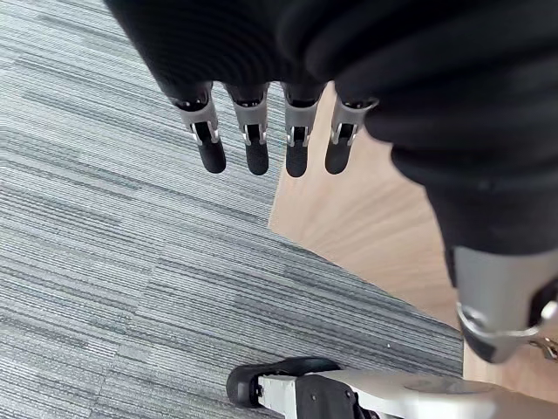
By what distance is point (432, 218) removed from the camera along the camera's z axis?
230 millimetres

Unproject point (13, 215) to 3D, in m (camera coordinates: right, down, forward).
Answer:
(-0.490, -0.005, 0.470)

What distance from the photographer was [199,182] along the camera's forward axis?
542 millimetres

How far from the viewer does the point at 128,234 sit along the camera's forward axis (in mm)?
488

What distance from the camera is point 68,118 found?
1.792ft

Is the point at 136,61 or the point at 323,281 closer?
the point at 323,281

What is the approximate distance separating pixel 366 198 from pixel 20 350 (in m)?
0.558

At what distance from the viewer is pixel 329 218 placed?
32.4cm

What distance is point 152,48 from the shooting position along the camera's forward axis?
5.9cm

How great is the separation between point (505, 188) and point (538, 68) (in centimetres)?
1.7

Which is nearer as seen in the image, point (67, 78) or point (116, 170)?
point (116, 170)

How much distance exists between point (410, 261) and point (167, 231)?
0.414m

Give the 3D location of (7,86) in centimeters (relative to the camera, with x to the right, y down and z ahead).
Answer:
(-59.3, -27.6, 54.9)

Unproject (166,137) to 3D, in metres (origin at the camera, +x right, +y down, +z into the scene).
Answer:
(-0.260, -0.170, 0.565)

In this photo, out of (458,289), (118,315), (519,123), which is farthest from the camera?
(118,315)

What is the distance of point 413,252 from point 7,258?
24.92 inches

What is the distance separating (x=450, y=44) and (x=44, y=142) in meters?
0.710

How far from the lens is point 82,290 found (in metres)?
0.447

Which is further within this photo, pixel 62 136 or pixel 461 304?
pixel 62 136

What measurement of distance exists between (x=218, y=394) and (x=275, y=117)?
559mm

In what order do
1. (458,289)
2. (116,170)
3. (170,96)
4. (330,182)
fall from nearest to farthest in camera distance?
(458,289), (170,96), (330,182), (116,170)

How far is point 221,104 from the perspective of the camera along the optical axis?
2.016ft

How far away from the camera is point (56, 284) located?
44.5 centimetres
